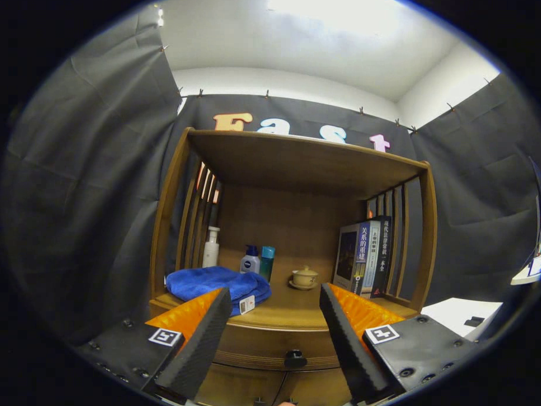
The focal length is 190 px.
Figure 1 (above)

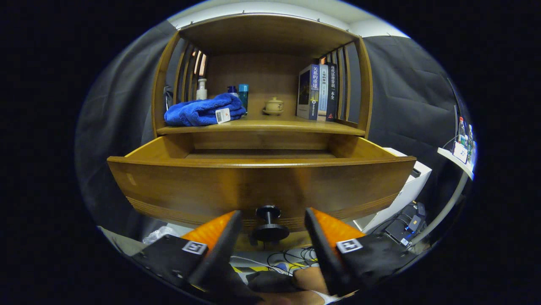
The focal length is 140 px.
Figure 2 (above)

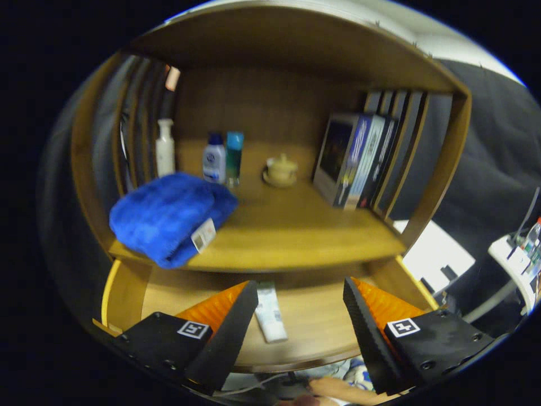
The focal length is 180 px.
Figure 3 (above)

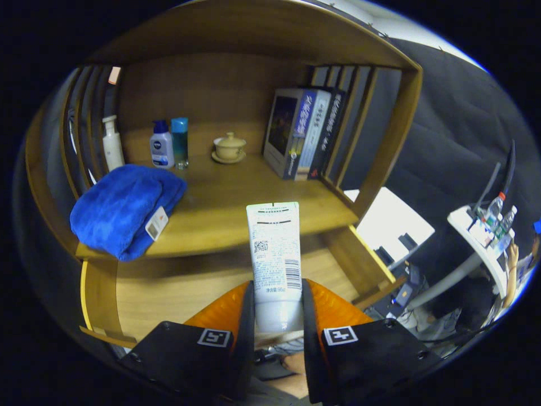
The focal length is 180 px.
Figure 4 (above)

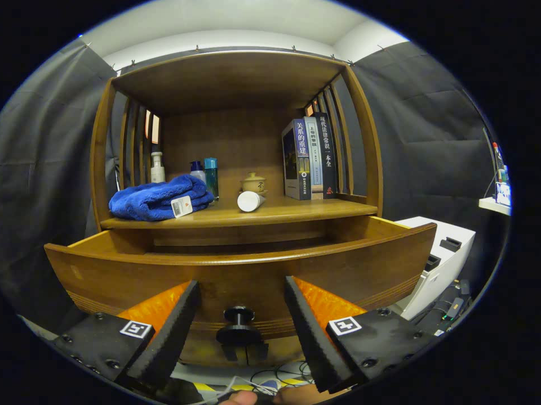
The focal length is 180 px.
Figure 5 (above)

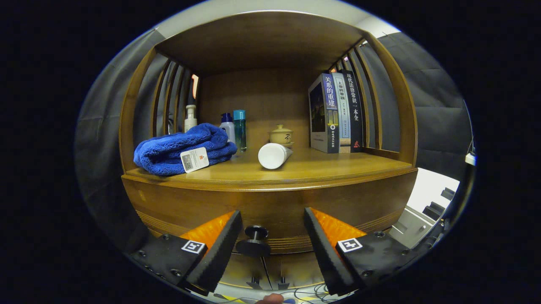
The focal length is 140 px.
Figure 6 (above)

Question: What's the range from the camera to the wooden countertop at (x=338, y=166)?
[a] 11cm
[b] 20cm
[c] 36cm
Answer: [b] 20cm

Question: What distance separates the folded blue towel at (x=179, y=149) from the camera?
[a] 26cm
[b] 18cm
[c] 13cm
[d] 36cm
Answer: [b] 18cm

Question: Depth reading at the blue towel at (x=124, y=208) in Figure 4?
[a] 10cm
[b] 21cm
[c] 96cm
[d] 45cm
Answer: [b] 21cm

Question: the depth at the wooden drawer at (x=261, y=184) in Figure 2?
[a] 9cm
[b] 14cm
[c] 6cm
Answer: [b] 14cm

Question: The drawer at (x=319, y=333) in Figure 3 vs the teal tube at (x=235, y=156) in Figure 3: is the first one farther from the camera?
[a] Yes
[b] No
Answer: [b] No

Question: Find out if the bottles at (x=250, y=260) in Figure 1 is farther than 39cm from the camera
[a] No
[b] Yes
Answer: [b] Yes

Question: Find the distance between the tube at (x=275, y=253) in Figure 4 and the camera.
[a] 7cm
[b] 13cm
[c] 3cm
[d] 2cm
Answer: [b] 13cm

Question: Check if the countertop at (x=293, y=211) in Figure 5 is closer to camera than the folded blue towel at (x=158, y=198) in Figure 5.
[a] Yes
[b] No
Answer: [b] No

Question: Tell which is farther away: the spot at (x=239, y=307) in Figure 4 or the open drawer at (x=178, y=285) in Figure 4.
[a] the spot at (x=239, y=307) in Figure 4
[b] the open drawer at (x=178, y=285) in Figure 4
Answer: [b] the open drawer at (x=178, y=285) in Figure 4

